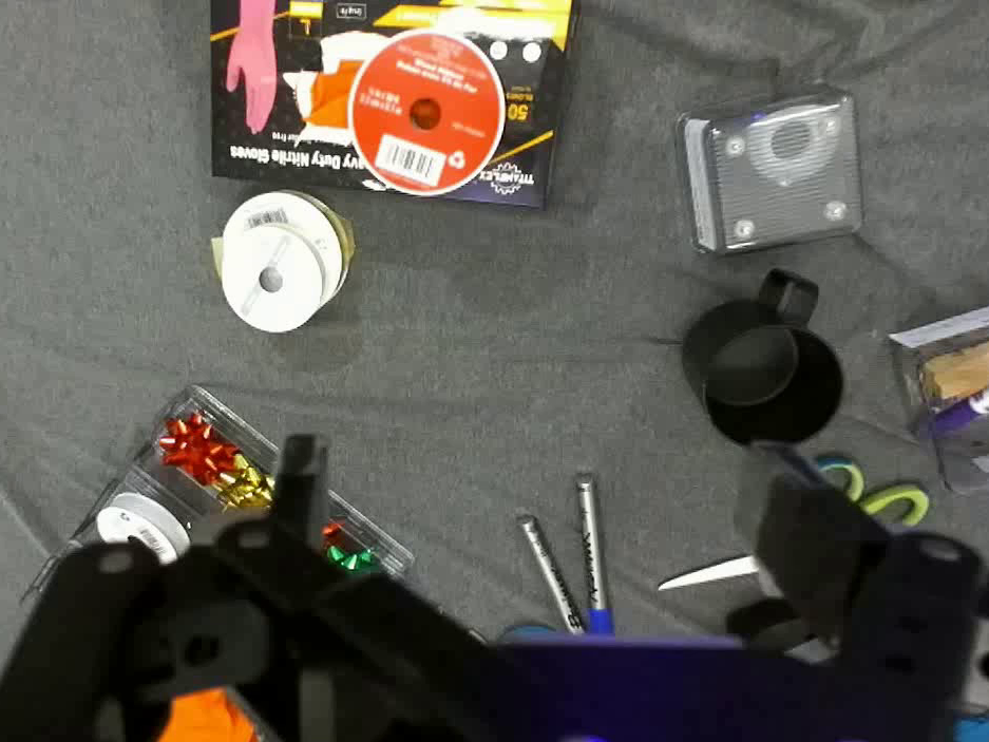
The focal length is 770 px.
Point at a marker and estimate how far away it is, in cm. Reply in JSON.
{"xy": [548, 566], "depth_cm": 67.5}
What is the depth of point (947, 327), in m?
0.53
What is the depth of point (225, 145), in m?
0.57
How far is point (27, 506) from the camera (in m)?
0.80
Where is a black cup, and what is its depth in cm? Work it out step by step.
Pixel: (759, 365)
Edges: (733, 301), (811, 435)
Size in the image = sqrt((811 - 733)**2 + (435 - 301)**2) = 155 px
Physical size ~ 10.4 cm
Depth = focal length * physical size / size in the image = 770 * 10.4 / 155 = 51.7 cm
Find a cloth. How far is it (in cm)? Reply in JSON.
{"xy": [482, 367], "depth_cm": 64.1}
